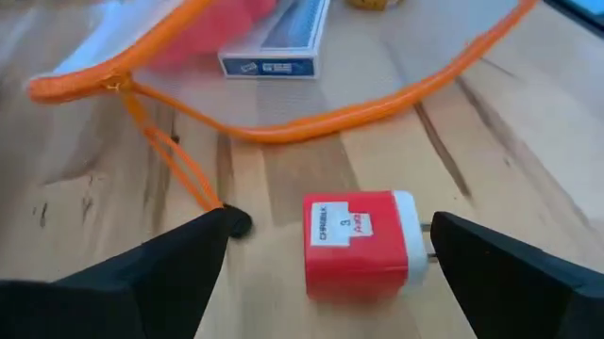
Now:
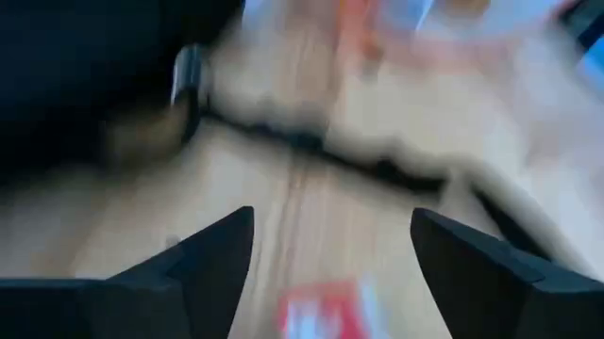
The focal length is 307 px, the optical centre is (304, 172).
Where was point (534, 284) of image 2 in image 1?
on the gripper
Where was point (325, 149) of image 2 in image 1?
out of view
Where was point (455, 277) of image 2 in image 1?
on the gripper
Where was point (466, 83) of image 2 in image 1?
[441, 156]
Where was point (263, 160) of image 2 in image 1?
out of view
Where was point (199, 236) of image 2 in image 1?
on the gripper
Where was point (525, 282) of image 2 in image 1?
on the gripper
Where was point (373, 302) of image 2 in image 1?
out of view
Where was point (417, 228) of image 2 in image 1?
on the gripper
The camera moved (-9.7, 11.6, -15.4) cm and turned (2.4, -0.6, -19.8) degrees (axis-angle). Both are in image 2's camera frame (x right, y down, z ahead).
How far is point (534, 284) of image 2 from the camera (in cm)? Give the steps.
Same point in image 1: it moves with the camera, so can't triangulate
Depth ≈ 5.8 cm
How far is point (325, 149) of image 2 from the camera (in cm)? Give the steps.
Same point in image 1: out of view, so can't triangulate
Depth ≈ 22.6 cm
